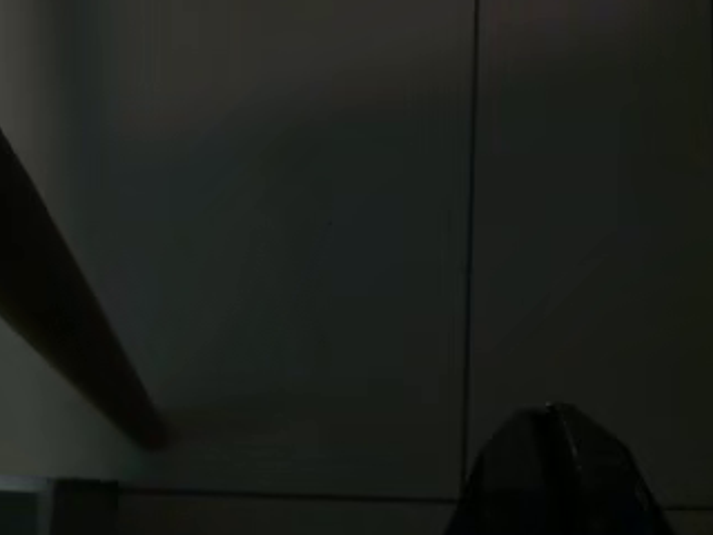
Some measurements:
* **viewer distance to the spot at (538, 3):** 29 inches
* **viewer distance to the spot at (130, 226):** 29 inches
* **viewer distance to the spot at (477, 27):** 29 inches
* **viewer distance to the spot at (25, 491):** 23 inches
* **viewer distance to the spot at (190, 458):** 27 inches
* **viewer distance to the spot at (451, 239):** 27 inches
